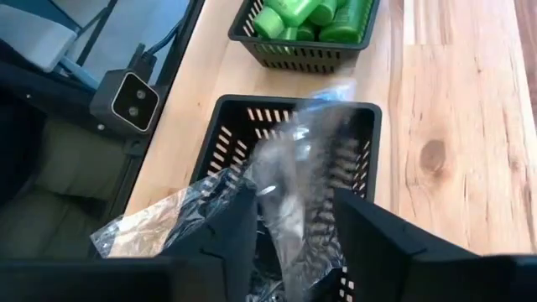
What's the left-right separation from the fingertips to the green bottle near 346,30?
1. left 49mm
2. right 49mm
2. right 49mm
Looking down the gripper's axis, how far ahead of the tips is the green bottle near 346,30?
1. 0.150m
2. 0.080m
1. 0.150m
